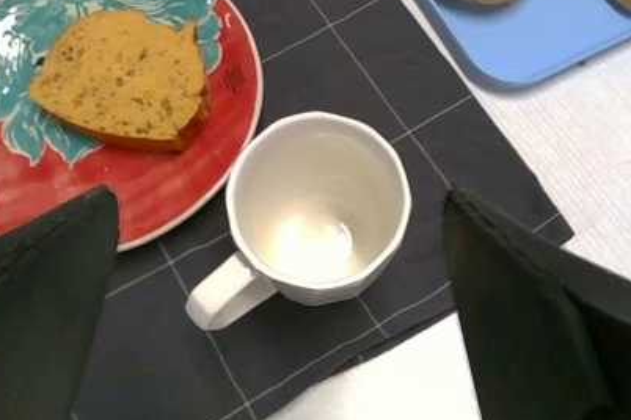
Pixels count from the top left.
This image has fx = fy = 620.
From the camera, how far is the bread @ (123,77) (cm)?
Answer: Estimated at 39.3 centimeters.
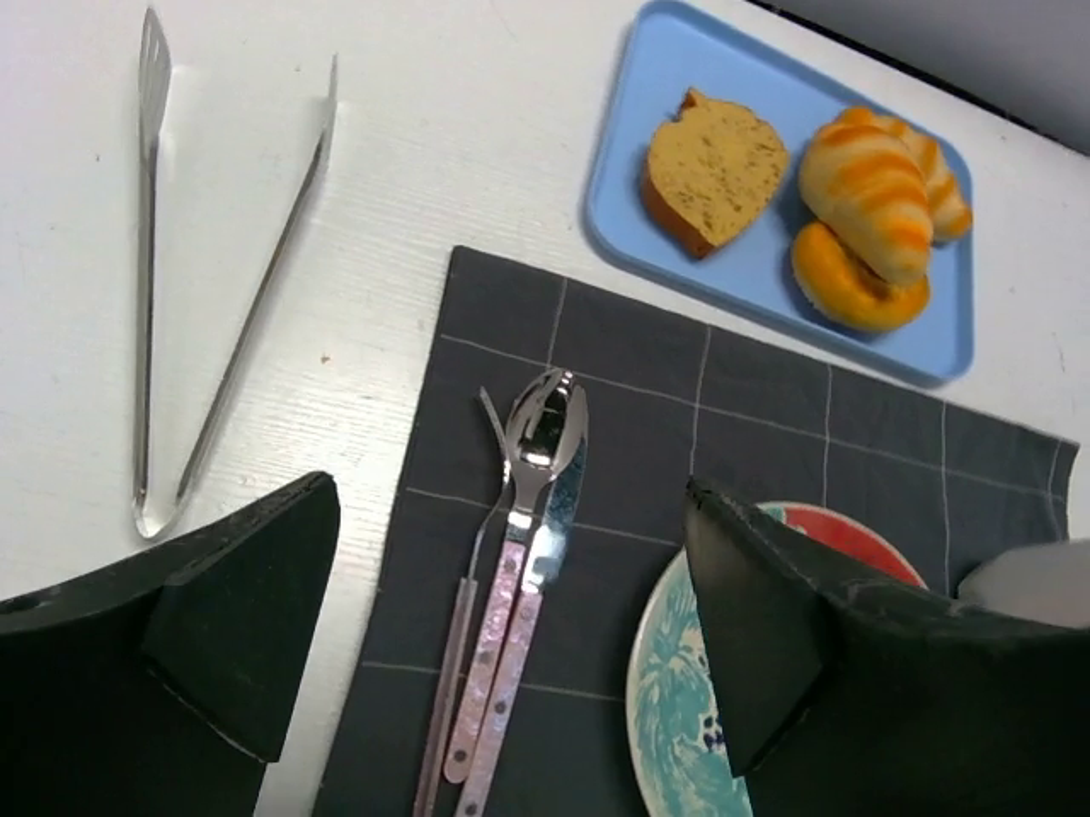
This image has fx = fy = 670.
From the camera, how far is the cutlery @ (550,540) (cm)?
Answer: Estimated at 35.7 centimeters.
